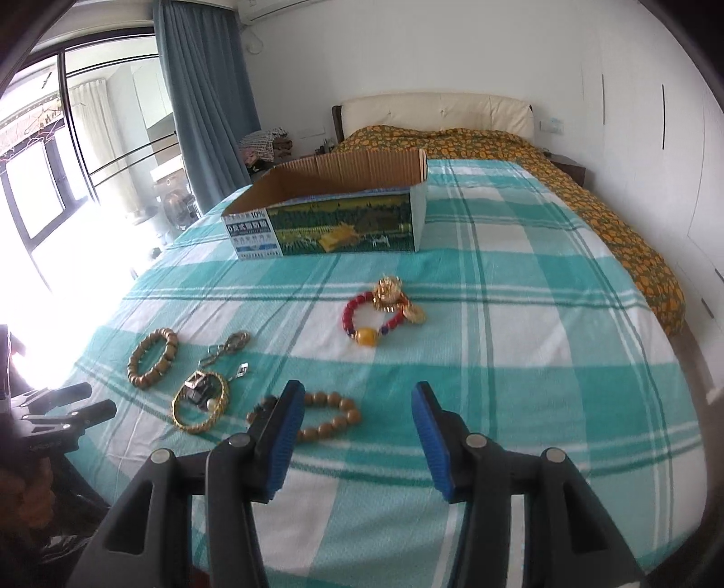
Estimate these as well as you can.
The direct distance between the surface at x=148, y=361 and the surface at x=187, y=239 works out to 40.0cm.
The direct distance between the surface at x=288, y=106 and the surface at x=427, y=438 works out to 287.6cm.
The estimated depth of the surface at x=408, y=445 from the camera is 17.0cm.
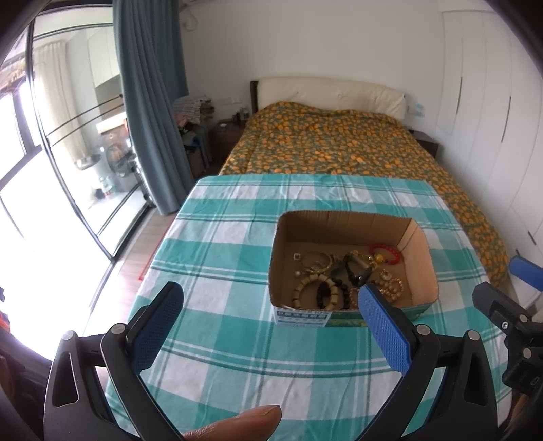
The direct distance between the surface at x=207, y=64 and the surface at x=241, y=141 works out to 119.1cm.
The direct distance between the surface at x=221, y=152 and the surface at x=345, y=346 works out to 239.2cm.
The estimated depth of the surface at x=345, y=346 from the camera is 29.5cm.
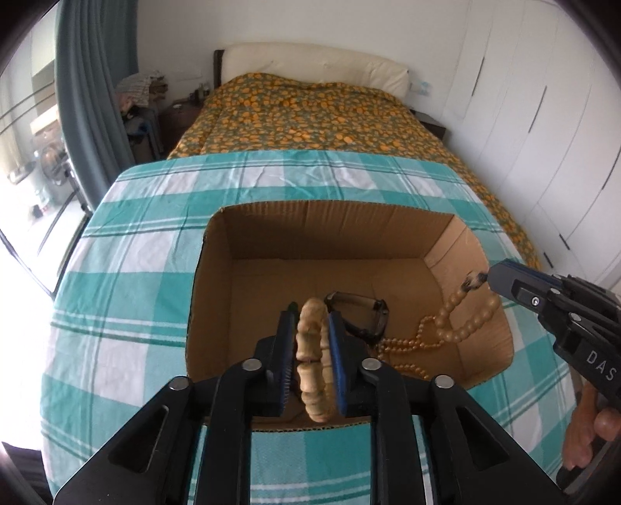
The direct distance between the surface at x=460, y=267 and the surface at x=483, y=325 works out to 8.2cm.
The direct distance between the surface at x=215, y=318 and the surface at x=207, y=400 works out to 15.0cm.
The estimated depth of the surface at x=483, y=325 from the camera is 21.2cm.
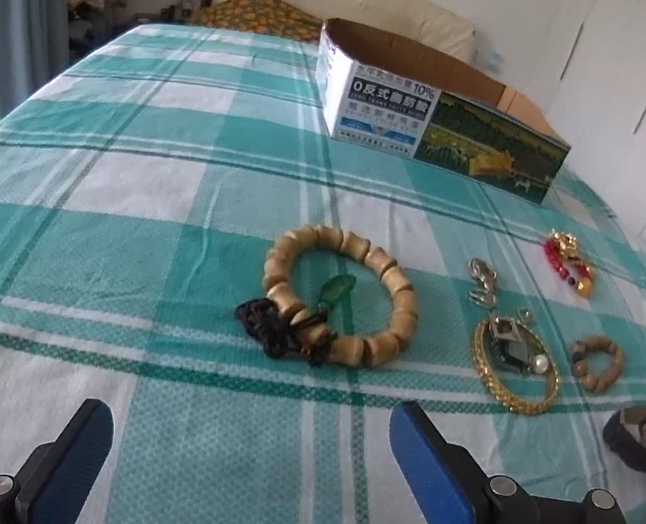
The direct distance between the surface at x=263, y=399 and the surface at x=275, y=240 works out to 10.1cm.
The direct distance between the surface at x=59, y=185 and the surface at x=199, y=219 works out to 9.9cm.
The estimated depth of the surface at x=362, y=8 from the camera is 202.2cm.
